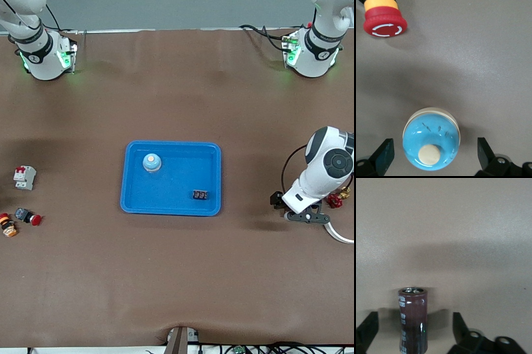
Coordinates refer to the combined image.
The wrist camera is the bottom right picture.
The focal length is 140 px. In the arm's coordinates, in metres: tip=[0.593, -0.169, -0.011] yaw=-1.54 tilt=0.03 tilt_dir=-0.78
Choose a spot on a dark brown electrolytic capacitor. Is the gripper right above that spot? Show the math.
Dark brown electrolytic capacitor: pixel (412, 319)
Where the gripper would land: (415, 321)
Gap right in the picture ~ -0.001 m
Gap up in the picture ~ 0.017 m
Picture right, in the arm's axes = (cos(yaw), sin(yaw)) = (cos(-1.54), sin(-1.54)) = (0.031, -1.000)
Picture up, in the arm's axes = (-sin(yaw), cos(yaw)) = (1.000, 0.031)
Move = gap right * picture right + gap up * picture up = -0.001 * (0.031, -1.000) + 0.017 * (1.000, 0.031) = (0.017, 0.002) m
New position = tip + move = (0.593, -0.169) + (0.017, 0.002) = (0.610, -0.167) m
Length of the move = sqrt(0.017**2 + 0.002**2) = 0.017 m
Lined up (within 0.02 m)? 0.017 < 0.02, so yes
